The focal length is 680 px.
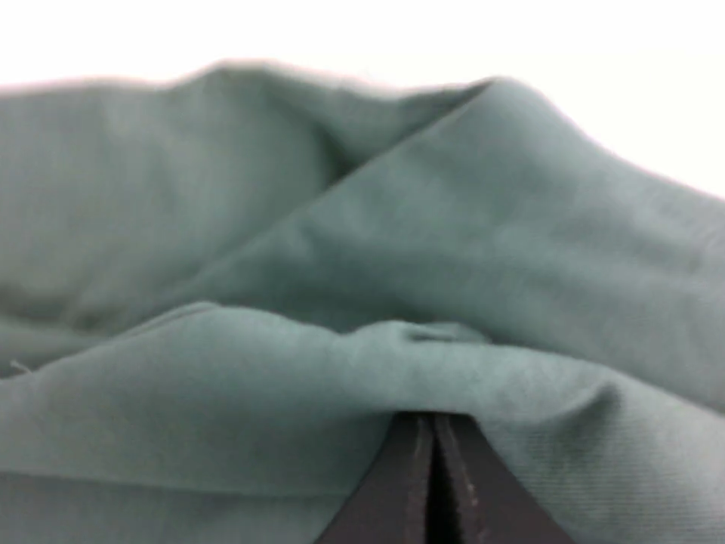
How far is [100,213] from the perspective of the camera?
0.174 m

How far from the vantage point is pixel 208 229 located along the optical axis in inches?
6.56

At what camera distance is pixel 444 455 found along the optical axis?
97 mm

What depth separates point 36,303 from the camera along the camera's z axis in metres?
0.172

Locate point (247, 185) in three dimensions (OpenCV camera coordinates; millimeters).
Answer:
(-28, -21, 169)

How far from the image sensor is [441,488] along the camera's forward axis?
9.7cm

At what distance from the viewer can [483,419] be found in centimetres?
11.0

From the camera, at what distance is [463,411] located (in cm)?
11.1

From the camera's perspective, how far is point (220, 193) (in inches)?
6.64

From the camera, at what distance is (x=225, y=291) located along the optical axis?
155 millimetres
